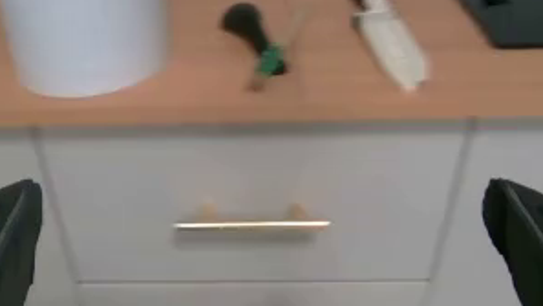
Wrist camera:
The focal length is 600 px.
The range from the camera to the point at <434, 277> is 62.3 cm.
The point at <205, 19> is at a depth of 60.9 cm.
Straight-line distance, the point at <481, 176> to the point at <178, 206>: 27.3 cm.
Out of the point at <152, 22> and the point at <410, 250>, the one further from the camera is the point at <410, 250>.
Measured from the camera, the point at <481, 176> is 54.2 cm away.
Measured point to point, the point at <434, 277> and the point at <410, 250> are 5.2 cm apart.
